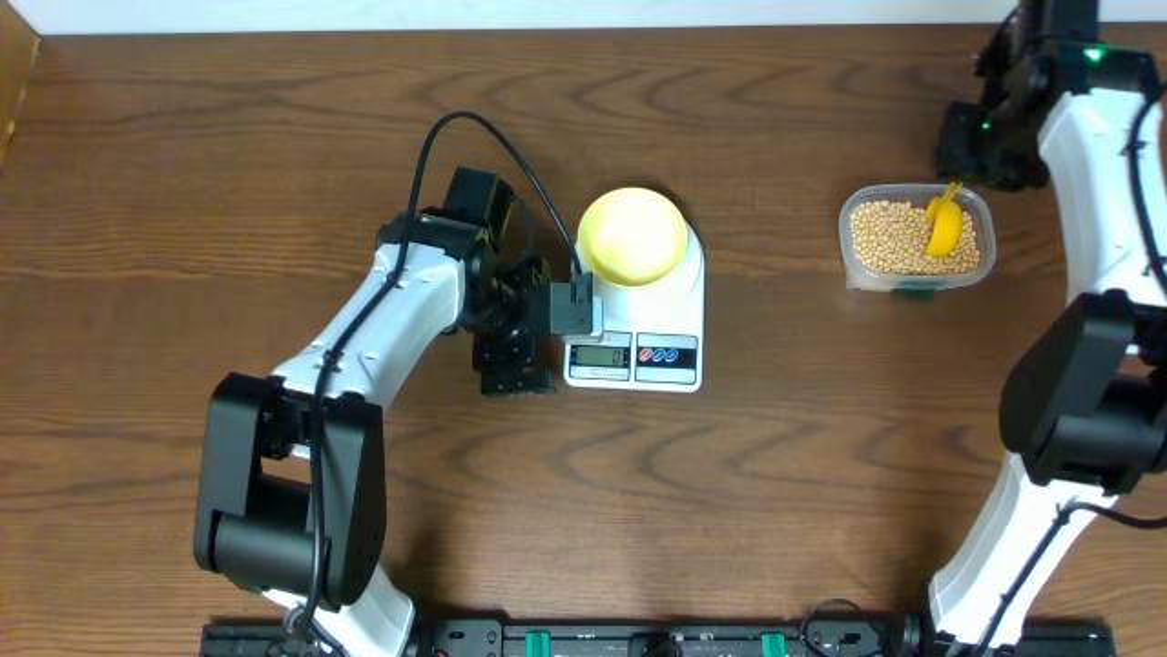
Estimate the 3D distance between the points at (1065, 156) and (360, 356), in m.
0.498
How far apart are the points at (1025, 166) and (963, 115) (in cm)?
7.3
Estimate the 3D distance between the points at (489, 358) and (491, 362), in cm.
0.5
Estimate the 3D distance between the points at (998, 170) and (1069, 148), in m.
0.187
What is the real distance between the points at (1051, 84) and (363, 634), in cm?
63.9
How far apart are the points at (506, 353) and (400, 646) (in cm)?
27.1
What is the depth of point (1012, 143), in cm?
69.7
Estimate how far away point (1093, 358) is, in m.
0.486
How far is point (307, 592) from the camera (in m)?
0.475
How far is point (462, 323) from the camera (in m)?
0.744
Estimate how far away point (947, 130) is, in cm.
77.3
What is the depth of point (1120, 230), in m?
0.515
